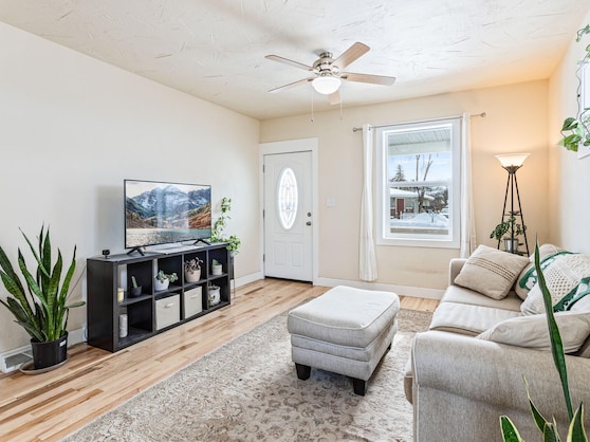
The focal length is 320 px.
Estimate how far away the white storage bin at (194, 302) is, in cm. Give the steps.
Edge pixels: (192, 288), (192, 316)
Physical size ≈ 28.9 cm
Size in the image = 316 − 288 = 28 px
Distance = focal length × physical size ÷ size in the image = 320 × 28.9 ÷ 28 = 330.3 cm
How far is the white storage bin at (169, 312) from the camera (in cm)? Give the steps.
Edge pixels: (178, 294), (156, 330)
Physical size ≈ 39.7 cm
Size in the image = √((178 − 156)² + (330 − 294)²) = 42 px
Distance = focal length × physical size ÷ size in the image = 320 × 39.7 ÷ 42 = 302.5 cm
